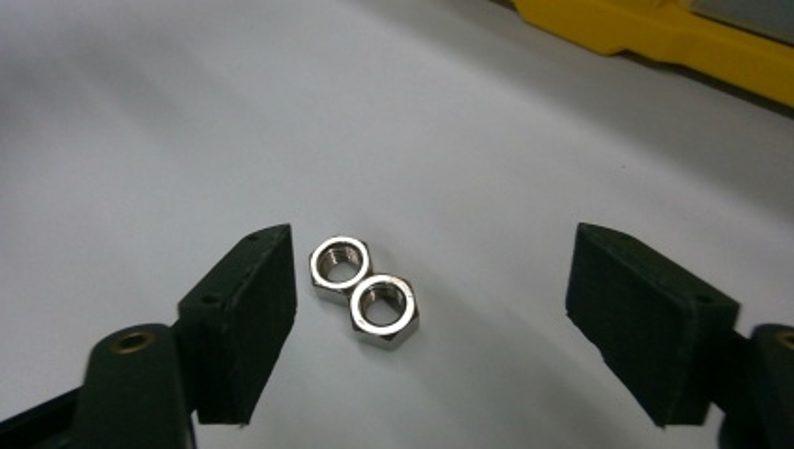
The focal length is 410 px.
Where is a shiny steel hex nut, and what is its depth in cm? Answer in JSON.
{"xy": [343, 249], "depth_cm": 14.2}
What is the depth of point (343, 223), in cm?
15.6
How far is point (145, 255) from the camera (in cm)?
15.4
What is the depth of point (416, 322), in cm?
12.8
